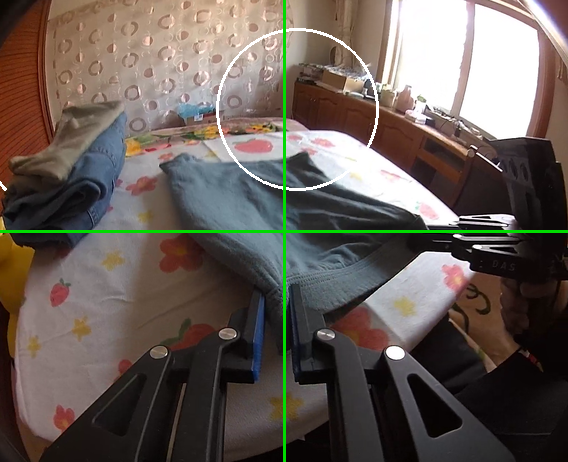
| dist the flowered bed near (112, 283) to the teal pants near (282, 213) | 201 mm. |
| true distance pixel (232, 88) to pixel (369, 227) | 2113 mm. |
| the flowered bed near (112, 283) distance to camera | 172 mm. |
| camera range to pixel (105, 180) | 185 mm. |
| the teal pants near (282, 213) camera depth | 257 mm. |
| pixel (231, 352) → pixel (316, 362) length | 30 mm. |
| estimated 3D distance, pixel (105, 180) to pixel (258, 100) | 2149 mm. |
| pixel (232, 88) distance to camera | 1763 mm. |
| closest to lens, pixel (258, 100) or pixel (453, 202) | Pixel (453, 202). |
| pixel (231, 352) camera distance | 70 mm. |
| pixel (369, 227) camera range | 214 mm. |
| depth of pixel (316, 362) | 67 mm. |
